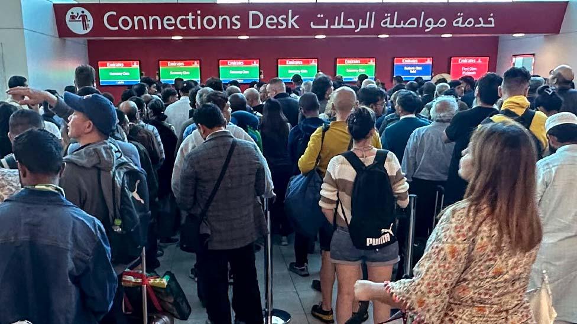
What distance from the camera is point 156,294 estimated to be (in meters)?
2.67

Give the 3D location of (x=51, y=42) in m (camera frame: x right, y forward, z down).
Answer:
(-4.62, 8.93, -2.33)

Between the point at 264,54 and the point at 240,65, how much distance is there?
721 mm

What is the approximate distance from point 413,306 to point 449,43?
40.8 ft

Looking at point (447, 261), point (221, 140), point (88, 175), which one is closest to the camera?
point (447, 261)

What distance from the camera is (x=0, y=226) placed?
5.80 feet

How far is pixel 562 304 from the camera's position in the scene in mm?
2850

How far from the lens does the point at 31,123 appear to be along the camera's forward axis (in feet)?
8.87

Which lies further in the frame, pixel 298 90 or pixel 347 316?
pixel 298 90

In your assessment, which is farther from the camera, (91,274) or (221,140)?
(221,140)

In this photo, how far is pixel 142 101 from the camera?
15.5 feet

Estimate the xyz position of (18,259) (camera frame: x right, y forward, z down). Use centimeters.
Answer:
(-106, 179, 38)

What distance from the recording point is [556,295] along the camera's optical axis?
112 inches

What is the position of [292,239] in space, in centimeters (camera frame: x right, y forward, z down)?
(5, 547, 93)

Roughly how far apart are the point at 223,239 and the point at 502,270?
190cm

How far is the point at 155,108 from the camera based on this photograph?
467 centimetres

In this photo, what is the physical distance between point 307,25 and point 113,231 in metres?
8.21

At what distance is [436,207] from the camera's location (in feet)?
13.8

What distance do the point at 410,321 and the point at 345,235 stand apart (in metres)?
1.20

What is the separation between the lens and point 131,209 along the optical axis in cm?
246

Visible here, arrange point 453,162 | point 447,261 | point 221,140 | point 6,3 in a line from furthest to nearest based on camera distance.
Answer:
point 6,3 → point 453,162 → point 221,140 → point 447,261

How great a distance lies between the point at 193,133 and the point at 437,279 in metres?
2.59
